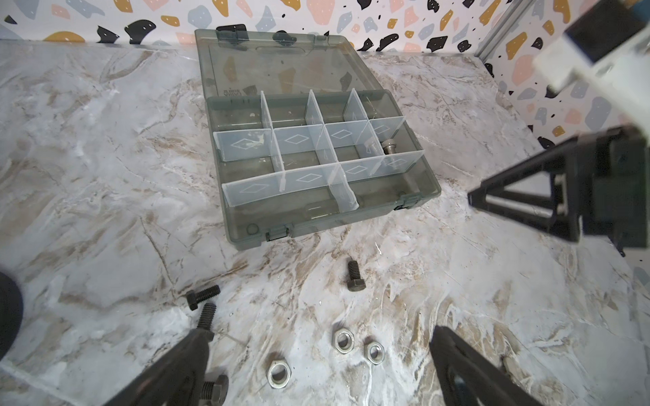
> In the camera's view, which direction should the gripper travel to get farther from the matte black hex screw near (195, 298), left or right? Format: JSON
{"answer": "right"}
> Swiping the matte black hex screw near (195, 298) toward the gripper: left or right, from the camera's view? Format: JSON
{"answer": "right"}
